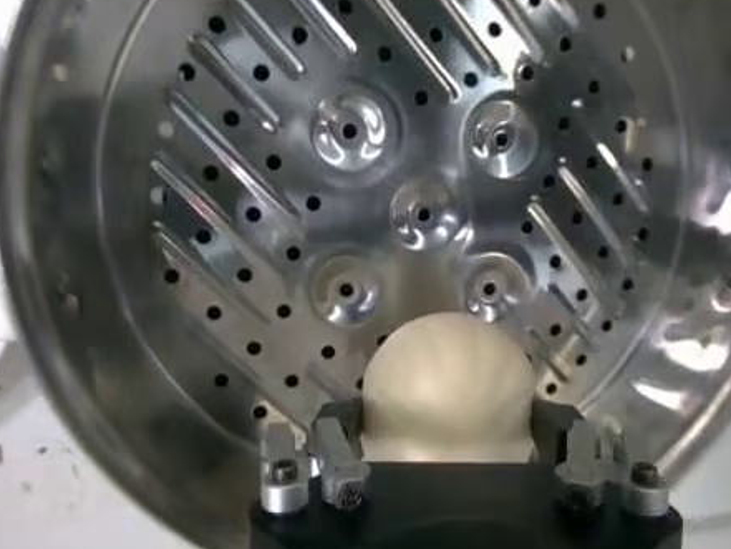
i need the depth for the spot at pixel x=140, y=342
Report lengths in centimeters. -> It's roughly 23 centimeters from the lens.
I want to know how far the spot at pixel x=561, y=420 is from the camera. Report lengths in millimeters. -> It's roughly 201 millimeters from the lens.
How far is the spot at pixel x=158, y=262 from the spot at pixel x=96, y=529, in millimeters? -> Close to 301 millimeters.
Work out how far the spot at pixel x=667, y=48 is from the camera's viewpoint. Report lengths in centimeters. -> 24 centimeters.
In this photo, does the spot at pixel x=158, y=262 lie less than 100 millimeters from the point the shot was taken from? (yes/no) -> No
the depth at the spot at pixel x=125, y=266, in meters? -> Maybe 0.23 meters.
